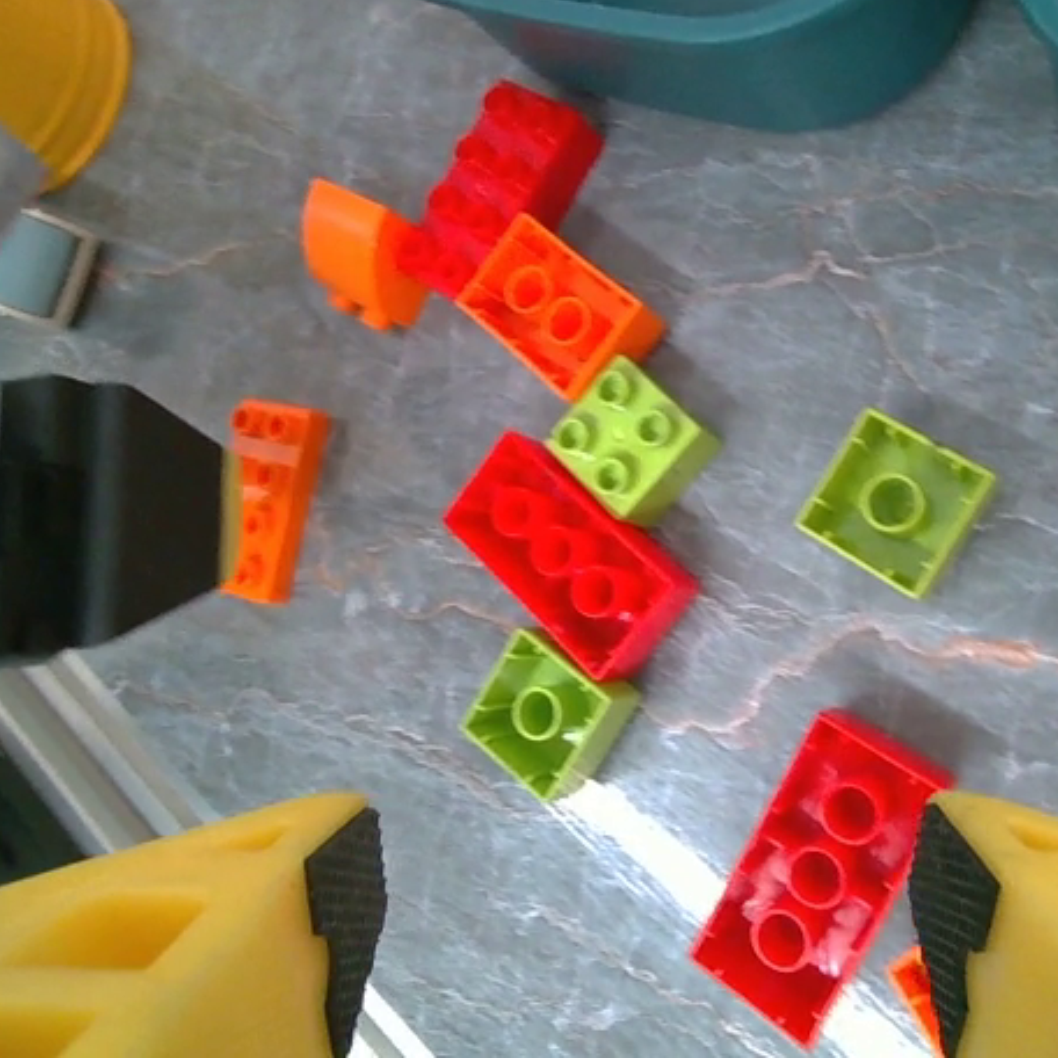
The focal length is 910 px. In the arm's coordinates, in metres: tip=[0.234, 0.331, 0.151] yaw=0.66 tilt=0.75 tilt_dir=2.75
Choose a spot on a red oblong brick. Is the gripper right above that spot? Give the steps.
Red oblong brick: pixel (820, 873)
Spot straight below the gripper: (869, 743)
Gap right in the picture ≈ -0.013 m
Gap up in the picture ≈ -0.028 m
Picture right, in the arm's axes = (cos(yaw), sin(yaw)) = (cos(0.66), sin(0.66)) = (0.790, 0.613)
Picture up, in the arm's axes = (-sin(yaw), cos(yaw)) = (-0.613, 0.790)
Move = gap right × picture right + gap up × picture up = -0.013 × (0.790, 0.613) + (-0.028) × (-0.613, 0.790) = (0.007, -0.030) m
Goal = tip + move = (0.234, 0.331) + (0.007, -0.030) = (0.241, 0.301) m
Length of the move = √(0.007² + (-0.030)²) = 0.031 m
Lined up (within 0.02 m)? 0.031 ≥ 0.02, so no
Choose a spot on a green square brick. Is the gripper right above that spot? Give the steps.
Green square brick: pixel (548, 711)
Spot straight below the gripper: (869, 743)
Gap right in the picture ≈ -0.083 m
Gap up in the picture ≈ 0.005 m
Picture right, in the arm's axes = (cos(yaw), sin(yaw)) = (cos(0.66), sin(0.66)) = (0.790, 0.613)
Picture up, in the arm's axes = (-sin(yaw), cos(yaw)) = (-0.613, 0.790)
Move = gap right × picture right + gap up × picture up = -0.083 × (0.790, 0.613) + 0.005 × (-0.613, 0.790) = (-0.069, -0.047) m
Goal = tip + move = (0.234, 0.331) + (-0.069, -0.047) = (0.165, 0.284) m
Length of the move = √((-0.069)² + (-0.047)²) = 0.083 m
Lined up (within 0.02 m)? 0.083 ≥ 0.02, so no
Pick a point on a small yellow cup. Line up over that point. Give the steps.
Small yellow cup: pixel (8, 38)
Spot straight below the gripper: (869, 743)
Gap right in the picture ≈ -0.291 m
Gap up in the picture ≈ 0.241 m
Picture right, in the arm's axes = (cos(yaw), sin(yaw)) = (cos(0.66), sin(0.66)) = (0.790, 0.613)
Picture up, in the arm's axes = (-sin(yaw), cos(yaw)) = (-0.613, 0.790)
Move = gap right × picture right + gap up × picture up = -0.291 × (0.790, 0.613) + 0.241 × (-0.613, 0.790) = (-0.378, 0.012) m
Goal = tip + move = (0.234, 0.331) + (-0.378, 0.012) = (-0.144, 0.343) m
Length of the move = √((-0.378)² + 0.012²) = 0.378 m
Lined up before the move (within 0.02 m)? 0.378 ≥ 0.02, so no
